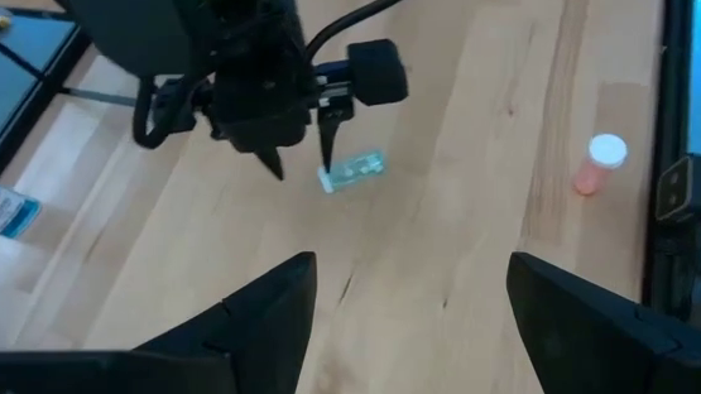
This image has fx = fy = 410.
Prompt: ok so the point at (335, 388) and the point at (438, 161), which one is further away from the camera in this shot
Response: the point at (438, 161)

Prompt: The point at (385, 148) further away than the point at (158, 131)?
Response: yes

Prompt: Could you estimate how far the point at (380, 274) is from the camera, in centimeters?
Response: 36.6 cm

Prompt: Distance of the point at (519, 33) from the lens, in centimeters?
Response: 43.9 cm

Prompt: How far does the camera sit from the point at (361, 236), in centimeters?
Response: 38.5 cm

